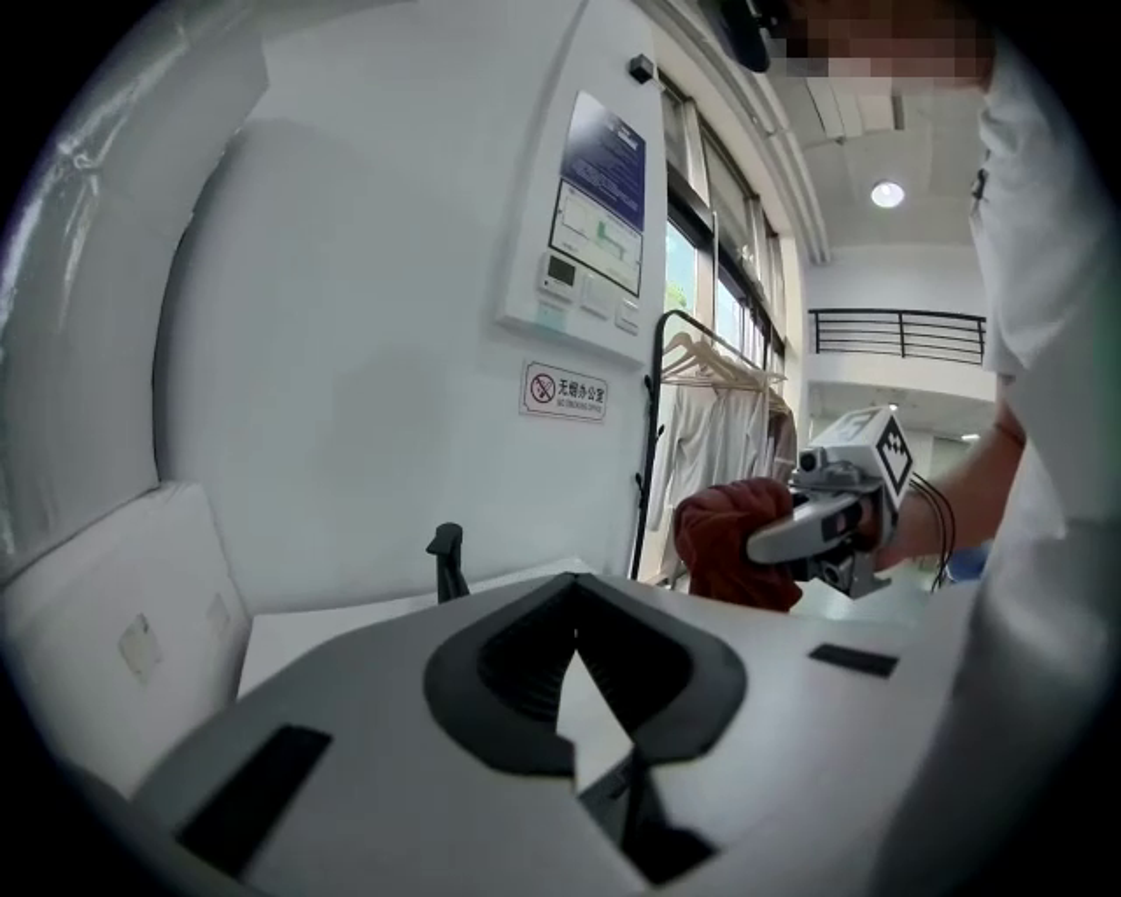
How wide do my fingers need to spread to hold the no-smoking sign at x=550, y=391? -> 11.5 centimetres
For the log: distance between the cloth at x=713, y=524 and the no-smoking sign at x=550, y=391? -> 47.2 centimetres
